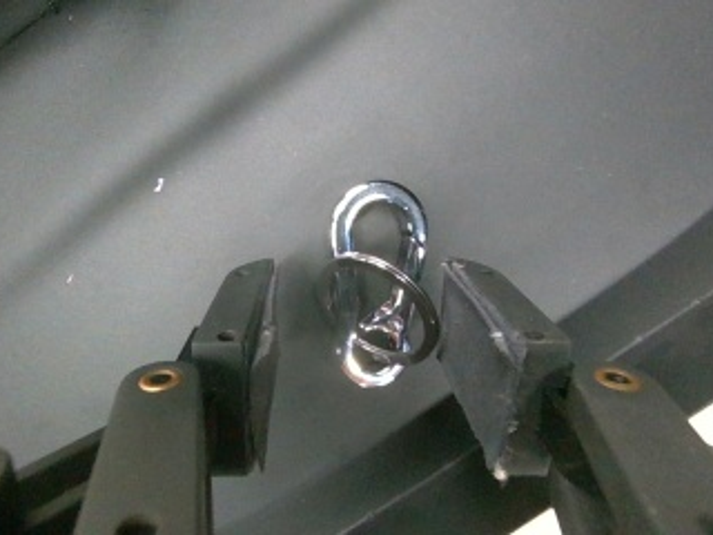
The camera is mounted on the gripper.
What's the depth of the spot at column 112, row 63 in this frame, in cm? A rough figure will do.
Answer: 11
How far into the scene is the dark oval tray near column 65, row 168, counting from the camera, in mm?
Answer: 114
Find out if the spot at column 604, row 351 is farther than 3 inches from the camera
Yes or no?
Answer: yes
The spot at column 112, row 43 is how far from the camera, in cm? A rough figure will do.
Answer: 11
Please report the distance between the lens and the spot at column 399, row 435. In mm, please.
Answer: 126
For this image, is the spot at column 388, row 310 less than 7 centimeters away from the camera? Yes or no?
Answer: no
